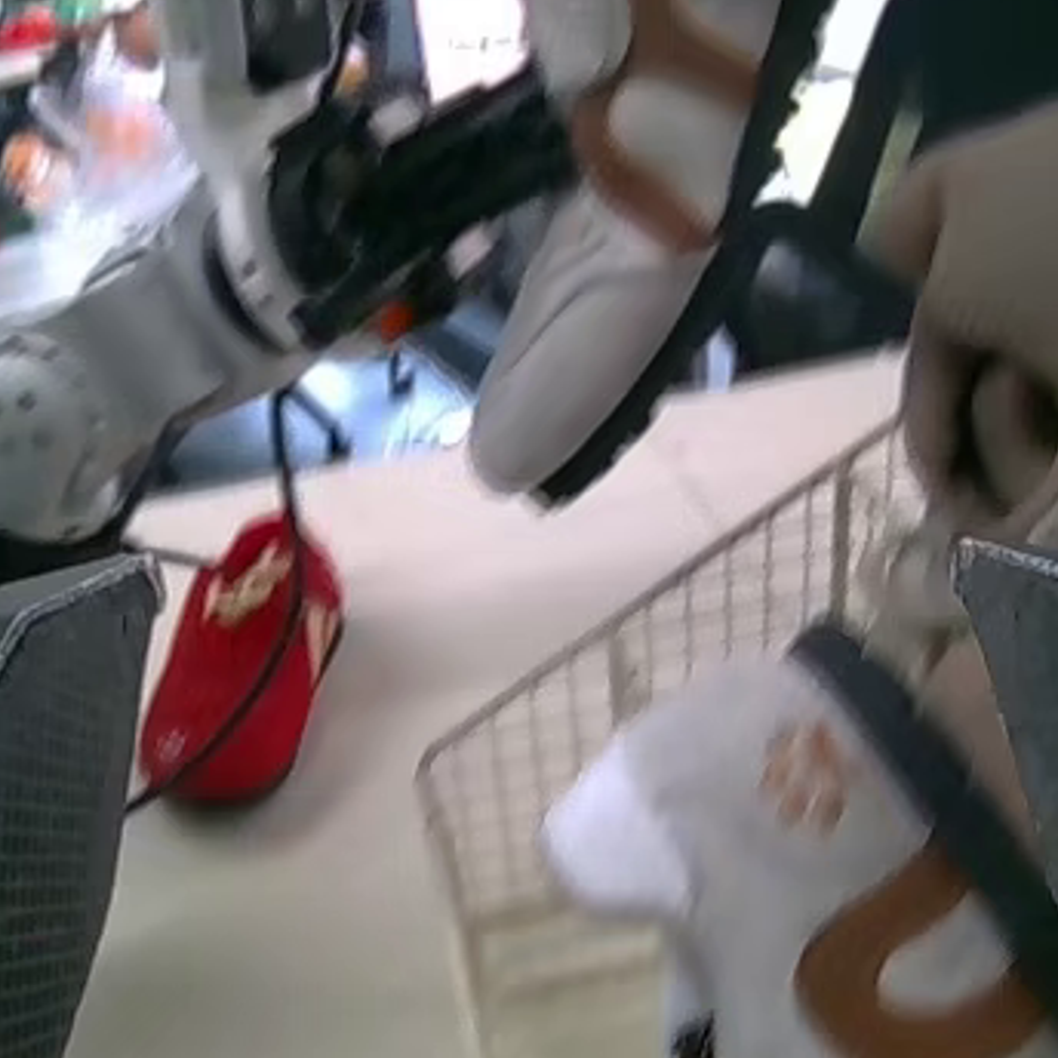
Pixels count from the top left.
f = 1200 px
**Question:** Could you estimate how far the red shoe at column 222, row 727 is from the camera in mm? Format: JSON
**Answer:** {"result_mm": 494}

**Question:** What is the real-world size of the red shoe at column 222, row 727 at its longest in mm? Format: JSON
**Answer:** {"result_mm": 131}

